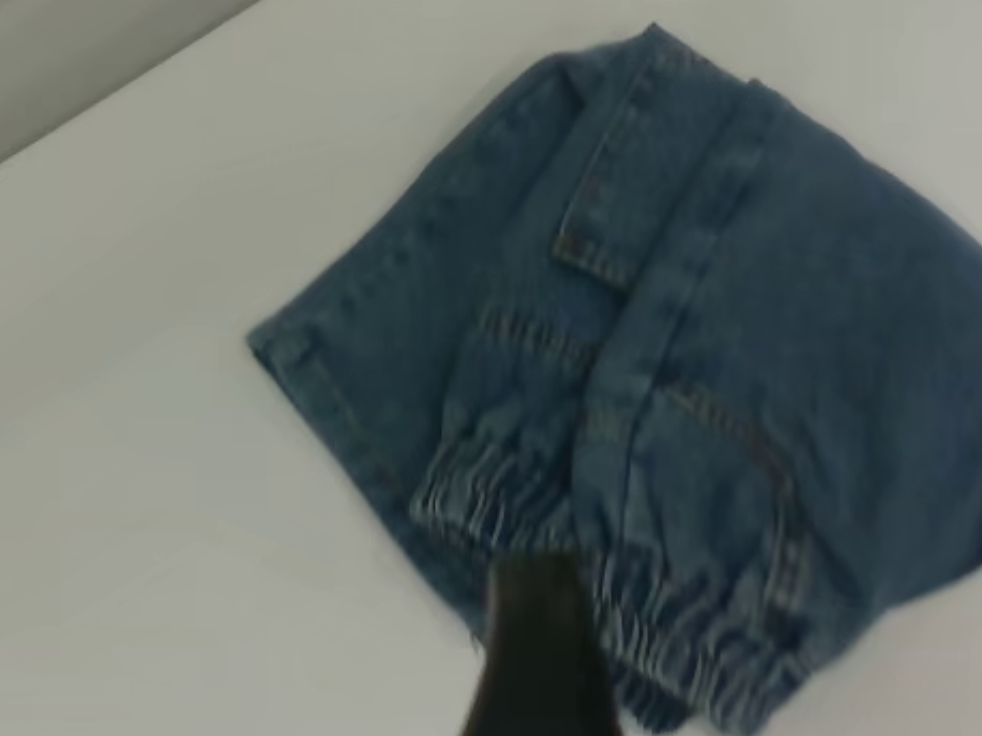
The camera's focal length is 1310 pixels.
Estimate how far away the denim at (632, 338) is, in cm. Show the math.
True span ≈ 27.9 cm
Edge pixels: (449, 147), (888, 605)
Apparent span = √((888 - 449)² + (605 - 147)²) = 634 px
Distance = focal length × true span / apparent span = 1310 × 27.9 / 634 = 57.6 cm
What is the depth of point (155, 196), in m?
0.666
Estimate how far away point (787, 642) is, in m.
0.508
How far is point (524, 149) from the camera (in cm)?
61.7
